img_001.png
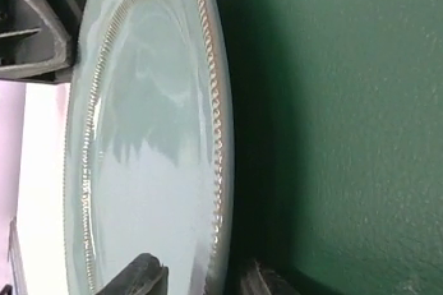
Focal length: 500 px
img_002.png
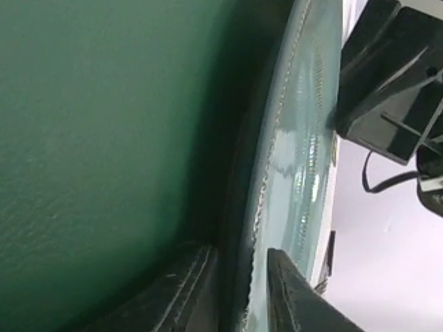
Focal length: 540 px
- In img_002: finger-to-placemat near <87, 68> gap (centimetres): 7
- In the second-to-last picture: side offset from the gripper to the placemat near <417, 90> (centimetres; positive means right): 4
